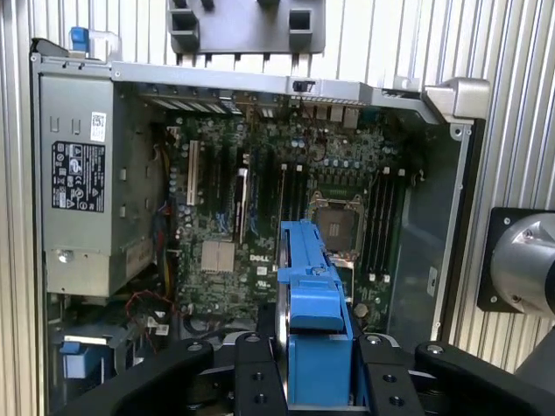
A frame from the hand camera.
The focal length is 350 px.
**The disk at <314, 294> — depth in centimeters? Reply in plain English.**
About 11.9cm.

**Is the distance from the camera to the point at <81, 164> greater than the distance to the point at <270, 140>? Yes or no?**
no

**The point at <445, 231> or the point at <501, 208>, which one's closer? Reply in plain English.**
That's the point at <445, 231>.

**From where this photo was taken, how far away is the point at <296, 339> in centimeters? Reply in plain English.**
Around 11.4cm.

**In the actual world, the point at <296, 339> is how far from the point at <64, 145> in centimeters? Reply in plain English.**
Roughly 31.1cm in a straight line.

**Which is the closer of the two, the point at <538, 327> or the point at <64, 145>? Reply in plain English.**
The point at <64, 145> sits closer.

